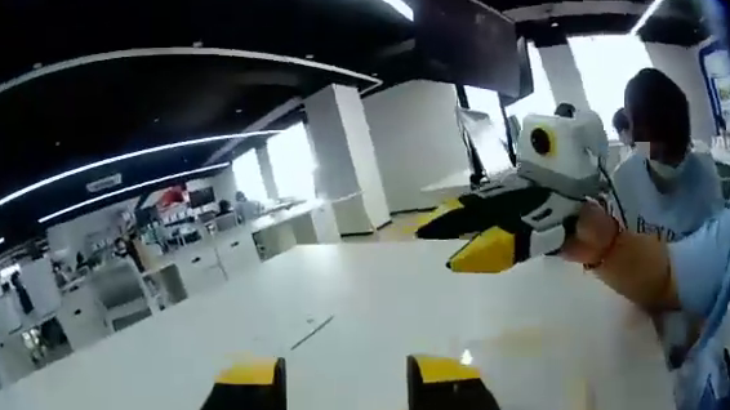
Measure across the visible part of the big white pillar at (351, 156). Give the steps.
Physical size ~ 102.9 cm
Opposite edges: (317, 165), (375, 151)
Apparent size = sqrt((375 - 317)**2 + (165 - 151)**2) = 60 px
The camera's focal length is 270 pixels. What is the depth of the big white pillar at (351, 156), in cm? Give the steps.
Distance from the camera = focal length * physical size / apparent size = 270 * 102.9 / 60 = 463.1 cm
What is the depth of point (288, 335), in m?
0.487
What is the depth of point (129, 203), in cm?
442.4
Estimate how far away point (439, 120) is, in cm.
416.1
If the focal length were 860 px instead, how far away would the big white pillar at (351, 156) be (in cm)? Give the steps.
Distance from the camera = focal length * physical size / apparent size = 860 * 102.9 / 60 = 1474.9 cm
